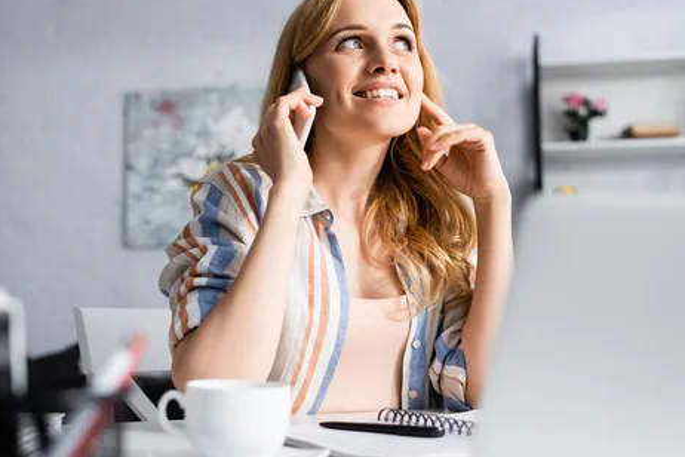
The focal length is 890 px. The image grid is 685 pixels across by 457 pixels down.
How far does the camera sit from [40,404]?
1.07 feet

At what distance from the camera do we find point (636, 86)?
3413 millimetres

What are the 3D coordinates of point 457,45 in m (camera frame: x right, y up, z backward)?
(0.46, 0.73, -3.56)

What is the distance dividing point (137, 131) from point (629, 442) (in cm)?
346

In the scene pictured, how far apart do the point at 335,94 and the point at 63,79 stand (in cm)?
271

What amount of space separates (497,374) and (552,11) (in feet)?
10.9

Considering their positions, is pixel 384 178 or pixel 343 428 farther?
pixel 384 178

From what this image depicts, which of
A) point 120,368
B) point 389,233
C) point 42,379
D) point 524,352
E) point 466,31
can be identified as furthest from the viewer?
point 466,31

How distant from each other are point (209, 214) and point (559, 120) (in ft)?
7.92

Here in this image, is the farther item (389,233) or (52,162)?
(52,162)

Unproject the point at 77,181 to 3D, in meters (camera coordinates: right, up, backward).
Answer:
(-1.12, 0.20, -3.75)

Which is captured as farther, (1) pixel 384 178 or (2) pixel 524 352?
(1) pixel 384 178

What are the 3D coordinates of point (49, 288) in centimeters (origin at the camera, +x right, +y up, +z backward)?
(-123, -25, -371)

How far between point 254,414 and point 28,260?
336 cm

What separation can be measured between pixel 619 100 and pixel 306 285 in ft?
7.99

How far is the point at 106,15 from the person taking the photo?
379 centimetres

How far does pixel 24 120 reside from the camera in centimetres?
380

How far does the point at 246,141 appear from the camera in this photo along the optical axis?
3.63 m

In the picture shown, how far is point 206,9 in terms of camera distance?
374 centimetres

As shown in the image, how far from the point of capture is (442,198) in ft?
5.08

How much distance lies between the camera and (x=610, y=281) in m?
0.40

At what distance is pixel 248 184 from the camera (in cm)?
136

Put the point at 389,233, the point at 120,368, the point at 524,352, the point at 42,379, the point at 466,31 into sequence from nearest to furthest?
the point at 120,368 < the point at 524,352 < the point at 389,233 < the point at 42,379 < the point at 466,31
